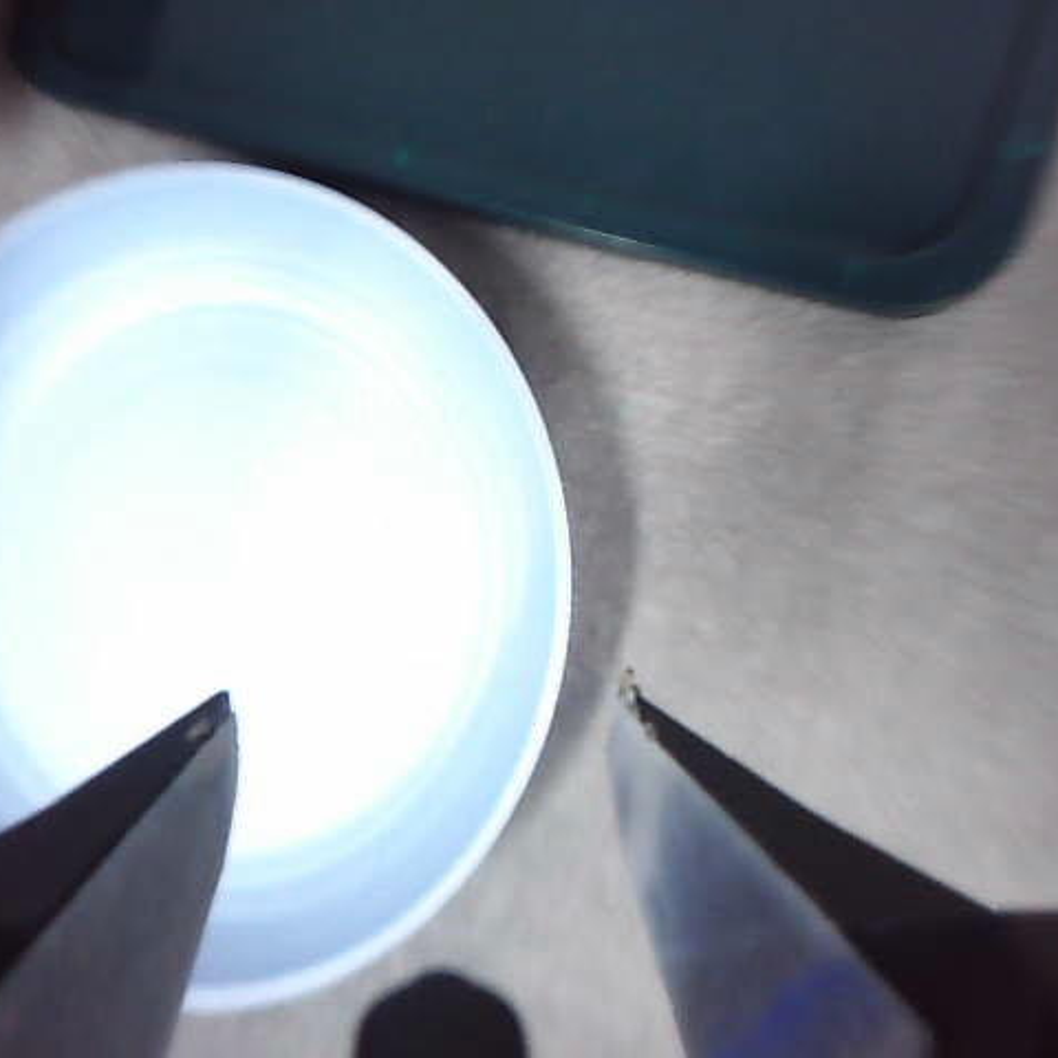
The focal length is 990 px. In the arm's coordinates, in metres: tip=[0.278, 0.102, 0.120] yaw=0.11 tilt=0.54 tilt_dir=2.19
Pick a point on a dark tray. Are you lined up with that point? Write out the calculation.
Dark tray: at (845, 153)
Spot straight below the gripper: (531, 681)
Gap right in the picture ≈ 0.066 m
Gap up in the picture ≈ 0.115 m
Picture right, in the arm's axes = (cos(yaw), sin(yaw)) = (cos(0.11), sin(0.11)) = (0.994, 0.110)
Picture up, in the arm's axes = (-sin(yaw), cos(yaw)) = (-0.110, 0.994)
Move = gap right × picture right + gap up × picture up = 0.066 × (0.994, 0.110) + 0.115 × (-0.110, 0.994) = (0.053, 0.122) m
Target = tip + move = (0.278, 0.102) + (0.053, 0.122) = (0.331, 0.224) m
Length of the move = √(0.053² + 0.122²) = 0.133 m
Lined up (within 0.02 m)? 0.133 ≥ 0.02, so no
